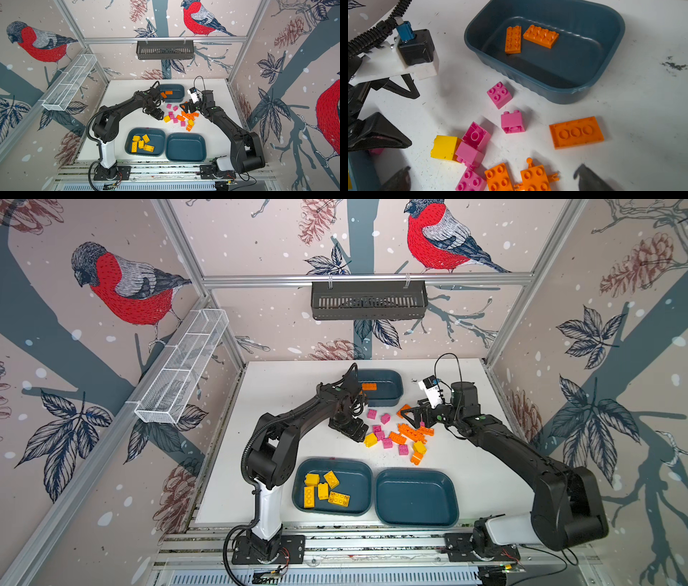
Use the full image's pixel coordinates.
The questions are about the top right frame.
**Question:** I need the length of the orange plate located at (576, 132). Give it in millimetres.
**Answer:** End to end, the orange plate located at (576, 132) spans about 64 millimetres.

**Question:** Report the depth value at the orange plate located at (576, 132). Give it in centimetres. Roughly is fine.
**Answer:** In this image, the depth of the orange plate located at (576, 132) is roughly 24 centimetres.

